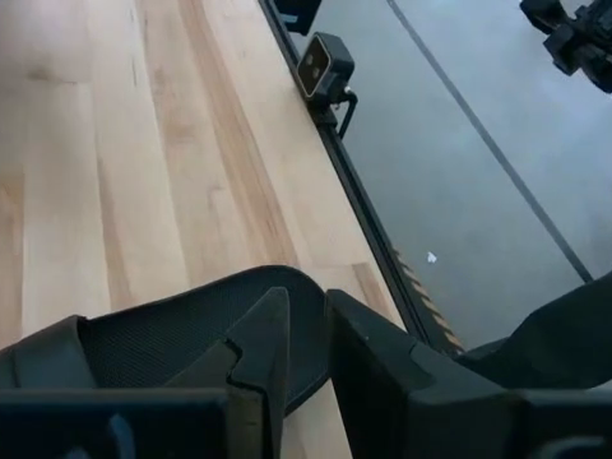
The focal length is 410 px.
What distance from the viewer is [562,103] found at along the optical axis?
100.84 inches

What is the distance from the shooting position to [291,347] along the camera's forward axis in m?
0.223

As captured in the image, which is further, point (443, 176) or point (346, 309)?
point (443, 176)

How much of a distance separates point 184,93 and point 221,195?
0.356 ft

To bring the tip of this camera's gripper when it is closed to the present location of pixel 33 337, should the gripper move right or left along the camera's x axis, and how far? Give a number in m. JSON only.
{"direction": "left", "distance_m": 0.117}

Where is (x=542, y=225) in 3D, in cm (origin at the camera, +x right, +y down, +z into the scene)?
(99.1, -1.8, 182.2)

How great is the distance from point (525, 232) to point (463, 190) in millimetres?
300

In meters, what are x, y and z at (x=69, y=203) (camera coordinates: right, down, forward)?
(-0.148, -0.016, 0.246)

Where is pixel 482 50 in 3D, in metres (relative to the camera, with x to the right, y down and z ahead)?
(1.064, -1.087, 2.601)

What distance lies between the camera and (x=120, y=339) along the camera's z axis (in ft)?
0.625

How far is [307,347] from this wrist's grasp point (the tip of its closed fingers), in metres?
0.126

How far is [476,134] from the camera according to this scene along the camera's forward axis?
2.046 meters

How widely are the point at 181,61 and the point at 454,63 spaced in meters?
2.366

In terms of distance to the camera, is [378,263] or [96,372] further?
[378,263]

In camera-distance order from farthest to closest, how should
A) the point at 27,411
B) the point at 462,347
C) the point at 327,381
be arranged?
the point at 462,347 → the point at 327,381 → the point at 27,411

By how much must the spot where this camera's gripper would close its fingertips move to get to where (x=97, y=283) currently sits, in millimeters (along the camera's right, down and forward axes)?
(-120, 11, 116)

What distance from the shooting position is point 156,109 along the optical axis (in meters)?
0.319

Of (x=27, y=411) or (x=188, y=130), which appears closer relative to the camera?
(x=27, y=411)

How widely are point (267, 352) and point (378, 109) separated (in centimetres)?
191.8

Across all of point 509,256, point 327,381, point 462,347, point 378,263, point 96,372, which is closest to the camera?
point 96,372

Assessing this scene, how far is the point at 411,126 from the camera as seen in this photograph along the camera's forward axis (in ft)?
6.191

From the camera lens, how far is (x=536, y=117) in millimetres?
2345

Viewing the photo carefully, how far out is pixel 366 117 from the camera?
1807 millimetres

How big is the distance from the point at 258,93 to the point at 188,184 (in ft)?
0.437

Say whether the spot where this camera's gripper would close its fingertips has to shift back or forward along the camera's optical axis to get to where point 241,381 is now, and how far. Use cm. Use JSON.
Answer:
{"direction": "back", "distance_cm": 5.1}

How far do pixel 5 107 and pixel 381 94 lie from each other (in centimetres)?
184.6

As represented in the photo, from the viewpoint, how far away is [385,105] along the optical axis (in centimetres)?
191.6
